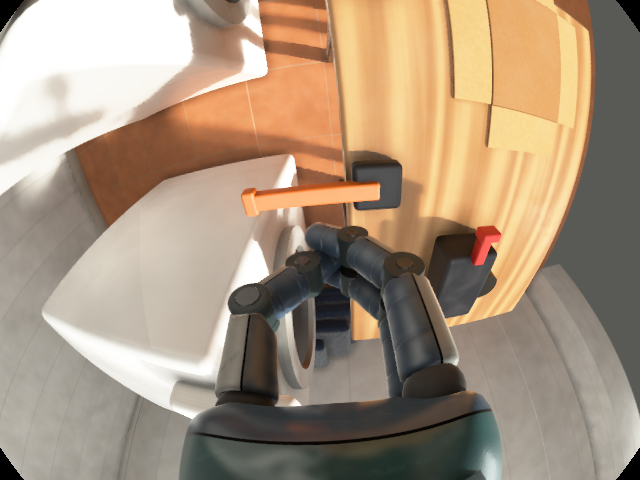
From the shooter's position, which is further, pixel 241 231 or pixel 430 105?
pixel 241 231

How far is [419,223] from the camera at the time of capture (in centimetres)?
26.1

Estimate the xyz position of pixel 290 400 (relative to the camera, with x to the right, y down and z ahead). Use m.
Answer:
(-0.033, 0.181, 0.214)

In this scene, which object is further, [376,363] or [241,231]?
[376,363]

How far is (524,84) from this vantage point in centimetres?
14.0

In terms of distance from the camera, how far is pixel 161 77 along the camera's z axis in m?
0.26

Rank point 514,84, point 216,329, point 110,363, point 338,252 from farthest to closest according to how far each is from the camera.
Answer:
point 110,363 > point 216,329 > point 514,84 > point 338,252

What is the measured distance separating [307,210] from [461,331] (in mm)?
1357

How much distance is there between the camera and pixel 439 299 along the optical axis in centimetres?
27.0

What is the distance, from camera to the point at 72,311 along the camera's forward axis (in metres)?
0.27

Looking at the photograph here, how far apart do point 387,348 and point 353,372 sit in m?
1.43

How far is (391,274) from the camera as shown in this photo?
0.07 meters

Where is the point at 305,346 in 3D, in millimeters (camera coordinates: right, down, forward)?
(-49, 363, 725)

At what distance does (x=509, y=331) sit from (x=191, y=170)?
7.465ft

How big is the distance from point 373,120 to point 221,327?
294 millimetres

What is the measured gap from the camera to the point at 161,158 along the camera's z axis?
2.863 ft

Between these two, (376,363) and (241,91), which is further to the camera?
(376,363)

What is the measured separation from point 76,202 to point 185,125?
3.195ft

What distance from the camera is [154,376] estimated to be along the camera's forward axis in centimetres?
26.5

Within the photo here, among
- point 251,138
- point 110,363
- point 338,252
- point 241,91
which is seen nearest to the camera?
point 338,252

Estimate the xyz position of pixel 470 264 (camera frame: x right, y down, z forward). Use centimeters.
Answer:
(17.9, 2.9, 23.1)

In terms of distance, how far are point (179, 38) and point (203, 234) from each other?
373 millimetres

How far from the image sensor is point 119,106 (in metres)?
0.30
